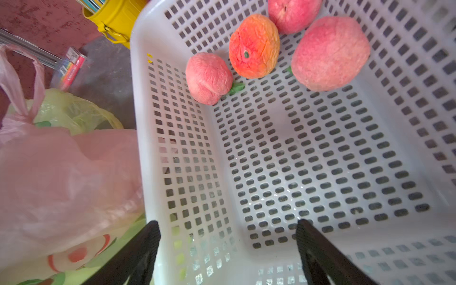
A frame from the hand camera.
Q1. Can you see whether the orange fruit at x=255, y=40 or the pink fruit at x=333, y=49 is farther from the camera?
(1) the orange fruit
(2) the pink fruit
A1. 1

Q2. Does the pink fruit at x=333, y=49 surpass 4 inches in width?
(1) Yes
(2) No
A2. 2

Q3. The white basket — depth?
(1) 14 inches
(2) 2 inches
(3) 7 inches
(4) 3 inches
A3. 3

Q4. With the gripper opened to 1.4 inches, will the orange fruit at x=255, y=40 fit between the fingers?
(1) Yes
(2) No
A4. 2

